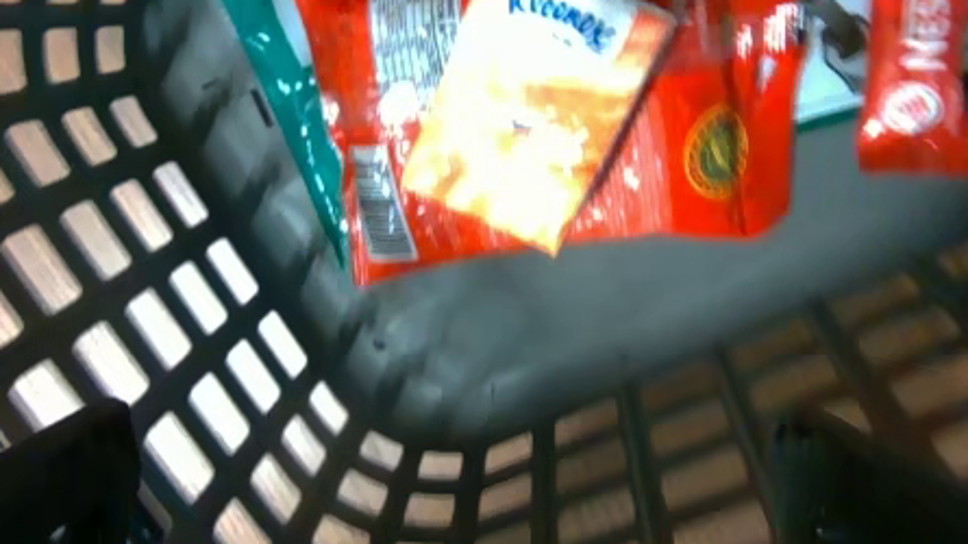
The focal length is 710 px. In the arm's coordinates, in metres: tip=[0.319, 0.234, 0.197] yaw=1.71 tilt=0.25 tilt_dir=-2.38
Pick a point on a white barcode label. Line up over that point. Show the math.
White barcode label: at (390, 244)
Spot straight below the gripper: (502, 212)
Gap right in the image: about -0.041 m
Gap up in the image: about -0.025 m
Image right, in the arm's axes = (cos(yaw), sin(yaw)) = (cos(1.71), sin(1.71)) = (-0.139, 0.990)
Image up, in the arm's axes = (-sin(yaw), cos(yaw)) = (-0.990, -0.139)
Move = gap right * image right + gap up * image up = -0.041 * (-0.139, 0.990) + (-0.025) * (-0.990, -0.139) = (0.030, -0.037) m
Target = tip + move = (0.319, 0.234) + (0.030, -0.037) = (0.349, 0.197) m
Length of the move = sqrt(0.030^2 + (-0.037)^2) = 0.048 m
Lined up already (within 0.02 m)? 0.048 >= 0.02, so no
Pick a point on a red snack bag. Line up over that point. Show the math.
Red snack bag: at (916, 138)
Spot straight below the gripper: (502, 212)
Gap right in the image: about 0.122 m
Gap up in the image: about 0.020 m
Image right, in the arm's axes = (cos(yaw), sin(yaw)) = (cos(1.71), sin(1.71)) = (-0.139, 0.990)
Image up, in the arm's axes = (-sin(yaw), cos(yaw)) = (-0.990, -0.139)
Move = gap right * image right + gap up * image up = 0.122 * (-0.139, 0.990) + 0.020 * (-0.990, -0.139) = (-0.037, 0.118) m
Target = tip + move = (0.319, 0.234) + (-0.037, 0.118) = (0.282, 0.352) m
Length of the move = sqrt((-0.037)^2 + 0.118^2) = 0.124 m
Lined up already (within 0.02 m)? 0.124 >= 0.02, so no
